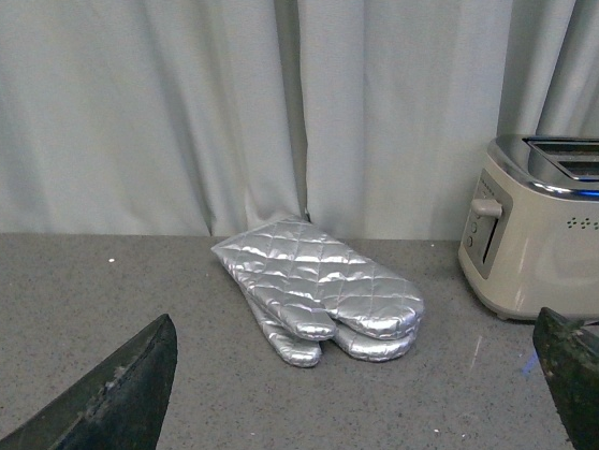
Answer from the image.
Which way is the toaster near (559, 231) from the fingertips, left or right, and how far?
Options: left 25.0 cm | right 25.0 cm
right 25.0 cm
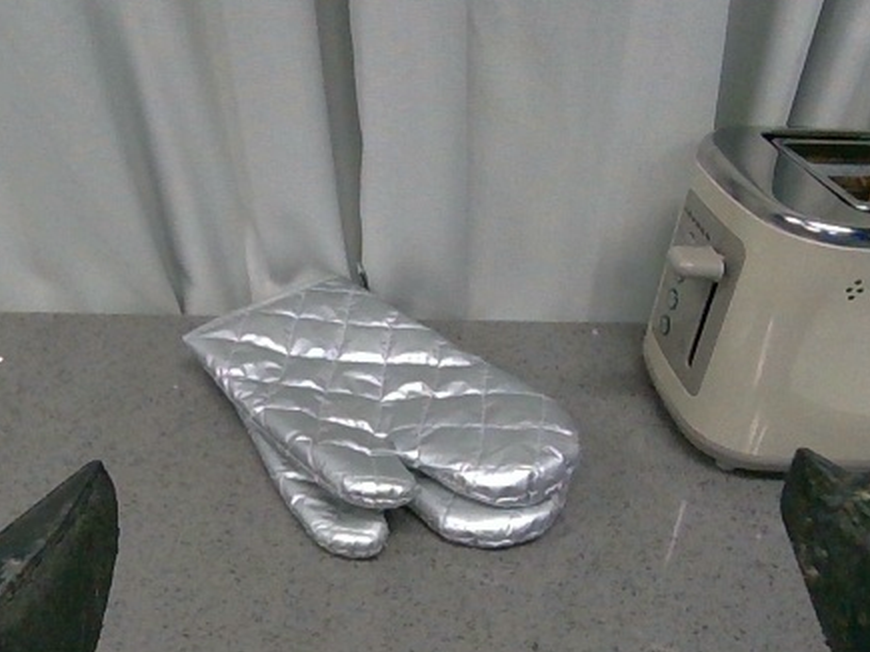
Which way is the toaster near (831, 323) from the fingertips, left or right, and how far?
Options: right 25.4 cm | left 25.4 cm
right 25.4 cm
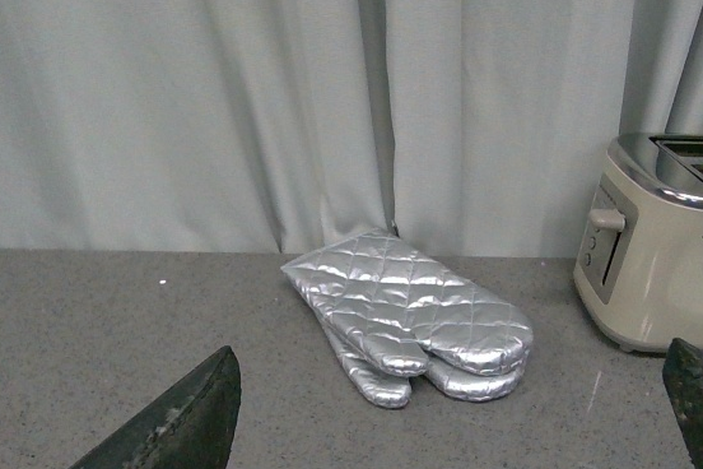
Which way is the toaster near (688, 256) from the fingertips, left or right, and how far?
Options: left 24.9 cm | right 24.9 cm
right 24.9 cm
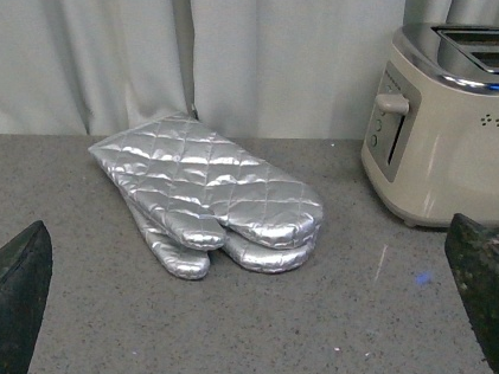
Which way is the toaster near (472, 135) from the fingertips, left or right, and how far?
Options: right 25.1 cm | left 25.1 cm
right 25.1 cm
